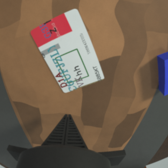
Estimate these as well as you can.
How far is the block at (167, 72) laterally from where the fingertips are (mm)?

Right by 120 millimeters.

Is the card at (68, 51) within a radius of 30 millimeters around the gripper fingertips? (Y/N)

N.

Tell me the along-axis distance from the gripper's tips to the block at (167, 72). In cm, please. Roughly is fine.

1 centimeter.

